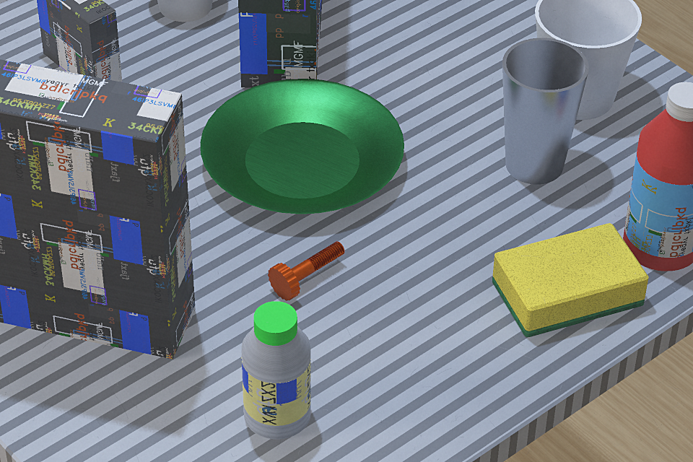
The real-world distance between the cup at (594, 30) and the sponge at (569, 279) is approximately 0.29m.
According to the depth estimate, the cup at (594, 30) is 1.62m from the camera.
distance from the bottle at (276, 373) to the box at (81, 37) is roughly 0.43m
